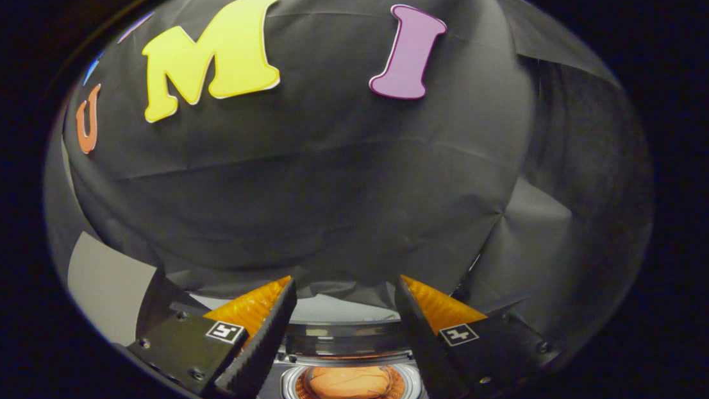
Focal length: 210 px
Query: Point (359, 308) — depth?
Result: 101.5 cm
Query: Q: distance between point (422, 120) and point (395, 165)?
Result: 15.0 cm
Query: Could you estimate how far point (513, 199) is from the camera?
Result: 43.6 cm
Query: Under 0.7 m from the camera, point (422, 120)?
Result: Yes
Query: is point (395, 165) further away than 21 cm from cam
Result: Yes
